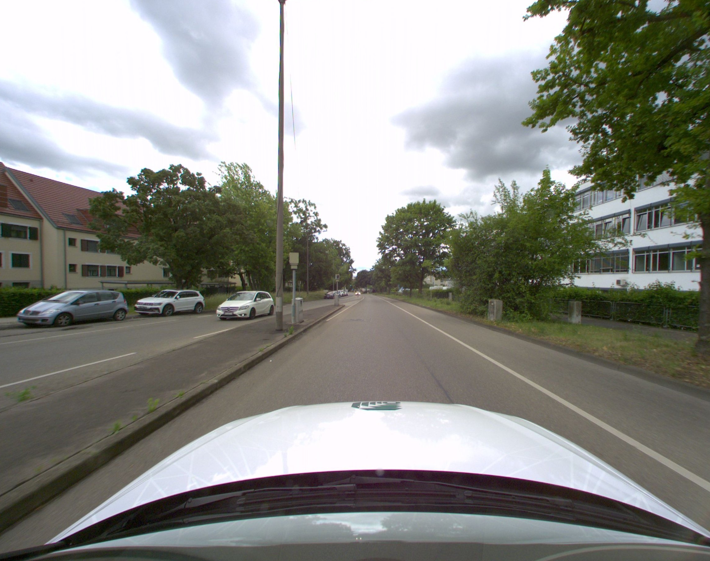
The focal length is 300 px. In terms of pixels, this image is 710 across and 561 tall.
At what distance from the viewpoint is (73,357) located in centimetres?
731

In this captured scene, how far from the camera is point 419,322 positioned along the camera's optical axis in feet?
44.1

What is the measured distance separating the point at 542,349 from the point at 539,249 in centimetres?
746

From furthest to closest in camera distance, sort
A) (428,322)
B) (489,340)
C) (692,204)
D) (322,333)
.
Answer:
(428,322) → (322,333) → (489,340) → (692,204)

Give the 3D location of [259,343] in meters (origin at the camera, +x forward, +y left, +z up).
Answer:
(8.00, 2.50, -1.64)

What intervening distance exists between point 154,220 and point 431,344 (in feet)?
69.9

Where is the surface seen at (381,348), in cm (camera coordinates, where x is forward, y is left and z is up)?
(777, -71, -175)

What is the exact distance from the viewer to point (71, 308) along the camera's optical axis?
561 inches

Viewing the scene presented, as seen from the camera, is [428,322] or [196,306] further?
[196,306]

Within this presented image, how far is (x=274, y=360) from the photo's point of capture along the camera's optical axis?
6.56 metres

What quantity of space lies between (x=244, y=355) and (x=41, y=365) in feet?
13.5

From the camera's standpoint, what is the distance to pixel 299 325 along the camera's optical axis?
460 inches

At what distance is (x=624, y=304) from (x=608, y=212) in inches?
877

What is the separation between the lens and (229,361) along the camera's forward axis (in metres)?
5.91

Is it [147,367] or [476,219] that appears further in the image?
[476,219]

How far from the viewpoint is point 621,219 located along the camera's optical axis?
37.8 feet

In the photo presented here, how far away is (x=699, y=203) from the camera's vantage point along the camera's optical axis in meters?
5.26

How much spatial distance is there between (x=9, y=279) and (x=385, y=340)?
40795 mm

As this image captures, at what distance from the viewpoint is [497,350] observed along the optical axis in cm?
721

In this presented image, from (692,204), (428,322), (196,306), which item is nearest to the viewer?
(692,204)

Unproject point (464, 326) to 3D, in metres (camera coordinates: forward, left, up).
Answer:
(11.90, -4.50, -1.86)

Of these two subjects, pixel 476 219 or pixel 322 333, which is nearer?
pixel 322 333

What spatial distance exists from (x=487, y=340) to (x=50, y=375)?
32.4ft
